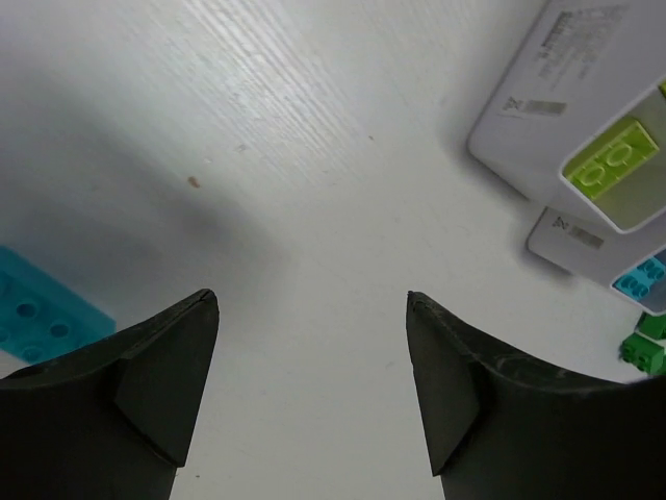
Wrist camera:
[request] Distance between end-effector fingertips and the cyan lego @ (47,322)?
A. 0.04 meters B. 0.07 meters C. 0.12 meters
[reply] C
